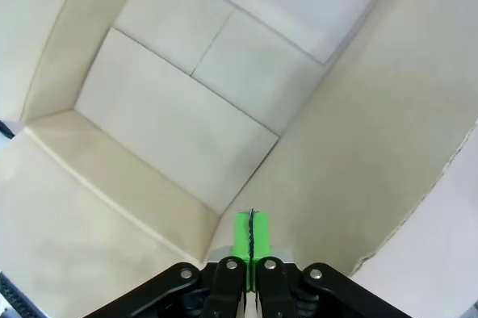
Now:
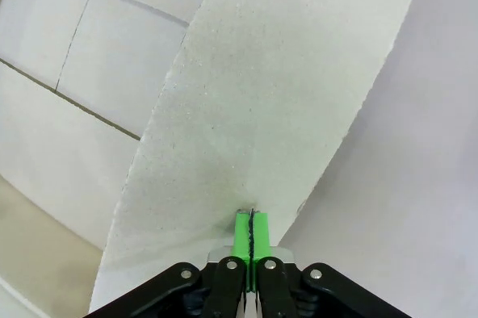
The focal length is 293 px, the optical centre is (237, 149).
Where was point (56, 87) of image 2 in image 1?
[191, 73]
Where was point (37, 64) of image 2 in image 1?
[174, 51]
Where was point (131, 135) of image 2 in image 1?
[251, 119]
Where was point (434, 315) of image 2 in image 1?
[426, 282]
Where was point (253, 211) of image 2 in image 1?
moved
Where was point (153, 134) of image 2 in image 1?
[314, 125]
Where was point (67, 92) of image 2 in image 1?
[203, 79]
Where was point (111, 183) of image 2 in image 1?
[225, 151]
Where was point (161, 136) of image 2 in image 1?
[317, 127]
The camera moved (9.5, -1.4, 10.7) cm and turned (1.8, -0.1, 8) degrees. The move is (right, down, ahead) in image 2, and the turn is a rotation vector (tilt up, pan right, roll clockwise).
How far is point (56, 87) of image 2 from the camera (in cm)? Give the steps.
In image 1: (191, 73)
Lens distortion: too large to triangulate
Depth by eye ≈ 21.7 cm
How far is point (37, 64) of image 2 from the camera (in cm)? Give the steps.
In image 1: (174, 51)
Lens distortion: too large to triangulate
Depth by eye ≈ 21.3 cm
